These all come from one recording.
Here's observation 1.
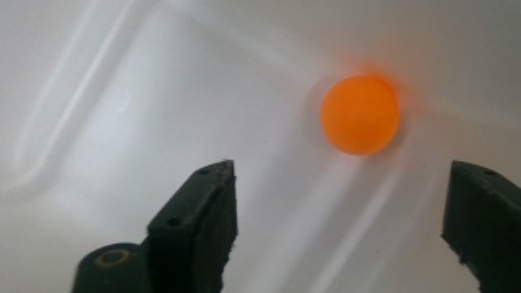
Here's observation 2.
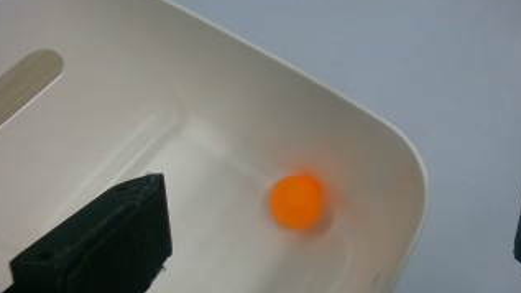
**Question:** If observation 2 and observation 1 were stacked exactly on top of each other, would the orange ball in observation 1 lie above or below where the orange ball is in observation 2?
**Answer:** Above.

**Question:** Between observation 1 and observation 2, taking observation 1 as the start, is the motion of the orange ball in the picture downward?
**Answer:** Yes.

